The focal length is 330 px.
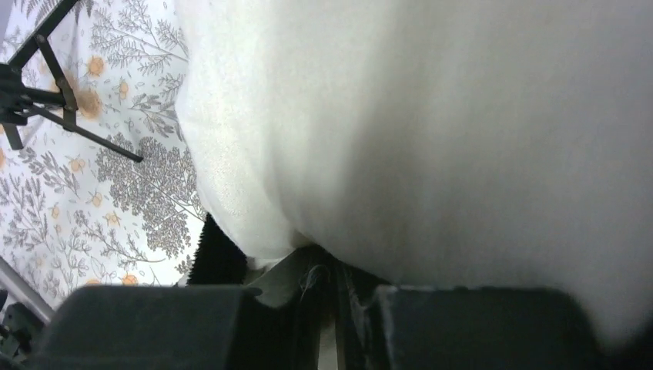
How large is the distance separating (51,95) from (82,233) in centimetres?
14.3

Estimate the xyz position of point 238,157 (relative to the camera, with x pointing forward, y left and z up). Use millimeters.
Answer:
(105, 29, 10)

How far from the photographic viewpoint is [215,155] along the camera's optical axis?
0.352 feet

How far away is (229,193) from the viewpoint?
10.8 centimetres

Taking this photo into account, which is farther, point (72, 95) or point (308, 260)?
point (72, 95)

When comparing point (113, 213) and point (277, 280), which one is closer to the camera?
point (277, 280)

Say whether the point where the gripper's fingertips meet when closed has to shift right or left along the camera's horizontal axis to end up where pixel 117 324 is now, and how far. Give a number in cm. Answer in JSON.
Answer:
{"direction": "left", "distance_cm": 2.0}

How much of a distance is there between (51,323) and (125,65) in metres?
0.358

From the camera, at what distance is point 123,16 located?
31.7 cm

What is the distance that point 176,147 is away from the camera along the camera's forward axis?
0.303 metres

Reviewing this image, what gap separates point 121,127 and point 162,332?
35.7cm

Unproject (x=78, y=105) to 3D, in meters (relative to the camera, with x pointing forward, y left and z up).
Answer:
(0.345, 0.263, 0.087)

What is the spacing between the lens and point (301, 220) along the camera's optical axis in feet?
0.337

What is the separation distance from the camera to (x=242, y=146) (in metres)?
0.104

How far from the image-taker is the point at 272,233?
10.9cm

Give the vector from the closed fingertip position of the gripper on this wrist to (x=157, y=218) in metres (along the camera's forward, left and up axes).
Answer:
(0.166, 0.163, -0.010)

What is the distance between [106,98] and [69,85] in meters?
0.042

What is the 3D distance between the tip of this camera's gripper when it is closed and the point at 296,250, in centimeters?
4.3

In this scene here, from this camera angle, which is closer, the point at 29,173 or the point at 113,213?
the point at 113,213

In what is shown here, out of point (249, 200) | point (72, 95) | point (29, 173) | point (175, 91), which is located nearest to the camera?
point (249, 200)

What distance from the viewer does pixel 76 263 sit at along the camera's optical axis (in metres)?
0.359

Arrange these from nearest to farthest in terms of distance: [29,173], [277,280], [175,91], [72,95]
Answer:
[277,280], [175,91], [72,95], [29,173]

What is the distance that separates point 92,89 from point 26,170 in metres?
0.141

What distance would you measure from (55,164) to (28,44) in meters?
0.124

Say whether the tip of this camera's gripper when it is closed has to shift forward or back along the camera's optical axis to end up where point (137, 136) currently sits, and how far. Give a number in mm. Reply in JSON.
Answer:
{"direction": "forward", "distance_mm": 169}

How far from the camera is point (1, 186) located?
1.302 feet

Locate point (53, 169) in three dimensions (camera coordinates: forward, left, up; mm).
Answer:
(364, 305, 22)
